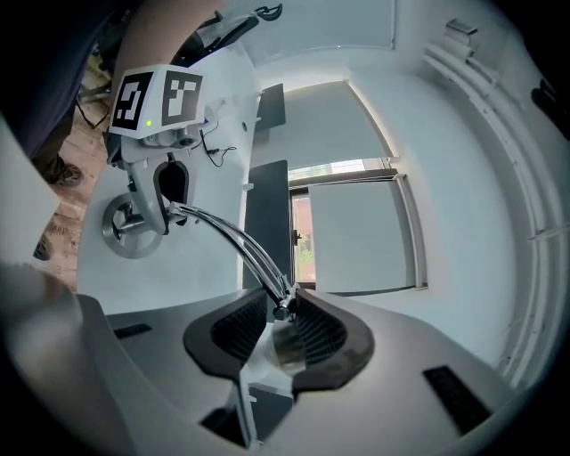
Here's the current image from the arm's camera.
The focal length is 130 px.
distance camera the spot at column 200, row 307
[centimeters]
6.2
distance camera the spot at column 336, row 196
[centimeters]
82.1
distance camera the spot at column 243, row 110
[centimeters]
73.6
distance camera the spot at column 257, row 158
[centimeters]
105.4
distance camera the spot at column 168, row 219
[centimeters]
15.0
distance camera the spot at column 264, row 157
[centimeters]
103.3
